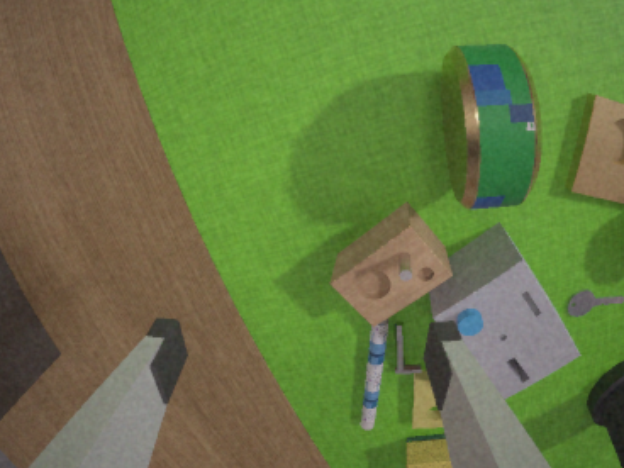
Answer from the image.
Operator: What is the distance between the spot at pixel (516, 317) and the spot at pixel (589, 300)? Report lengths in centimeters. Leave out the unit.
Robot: 10.4
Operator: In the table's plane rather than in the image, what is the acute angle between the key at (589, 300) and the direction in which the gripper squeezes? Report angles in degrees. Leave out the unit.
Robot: 11
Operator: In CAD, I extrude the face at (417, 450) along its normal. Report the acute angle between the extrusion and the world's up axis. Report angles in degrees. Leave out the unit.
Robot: 89
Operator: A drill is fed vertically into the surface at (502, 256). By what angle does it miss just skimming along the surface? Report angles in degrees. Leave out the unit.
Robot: 0
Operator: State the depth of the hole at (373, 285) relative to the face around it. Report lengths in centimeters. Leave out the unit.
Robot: 0.6
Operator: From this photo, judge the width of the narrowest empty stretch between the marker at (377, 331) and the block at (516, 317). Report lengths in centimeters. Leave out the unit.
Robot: 3.8
